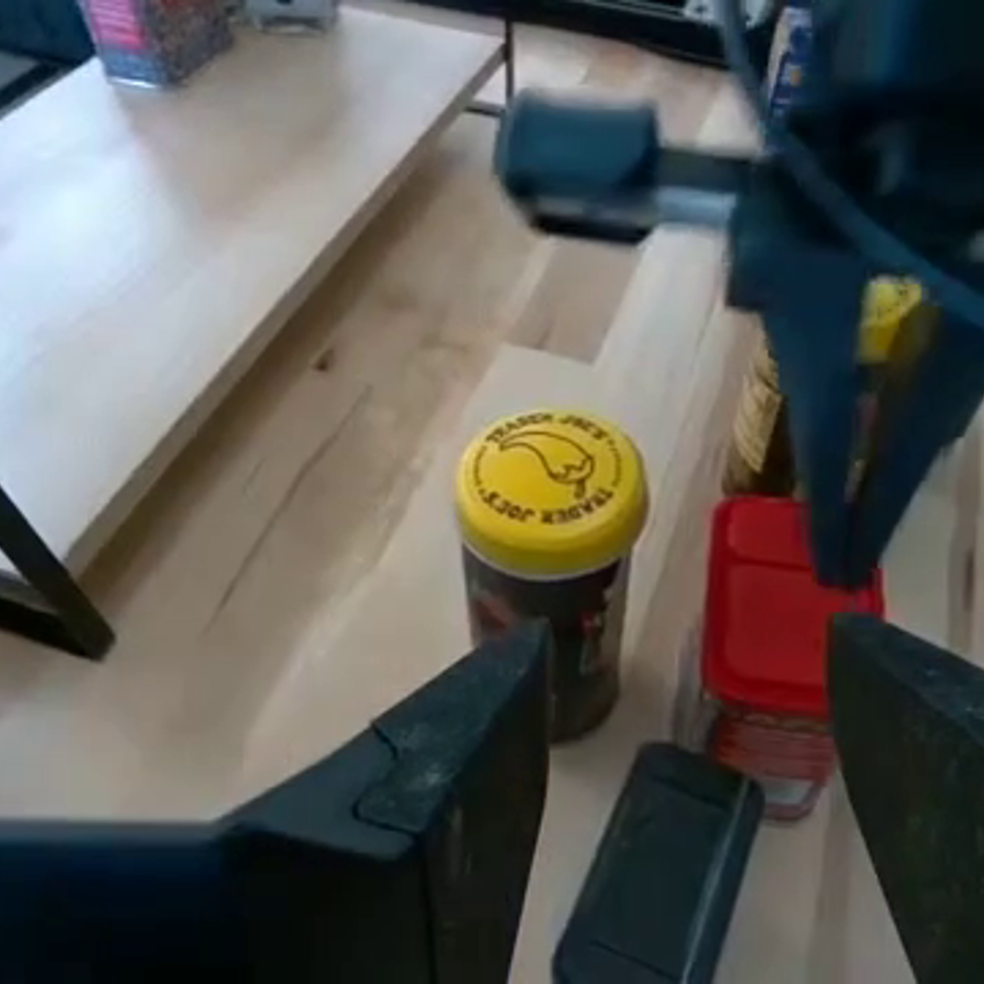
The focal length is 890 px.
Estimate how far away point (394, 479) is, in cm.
35.9
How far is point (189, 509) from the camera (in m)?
0.345
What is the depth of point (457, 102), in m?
0.479
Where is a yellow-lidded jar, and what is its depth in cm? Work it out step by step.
Position in the image: (553, 479)
Edges: (466, 575), (627, 575)
Apparent size = 627 - 466 = 161 px
Physical size ~ 4.2 cm
Depth = focal length * physical size / apparent size = 890 * 4.2 / 161 = 23.2 cm
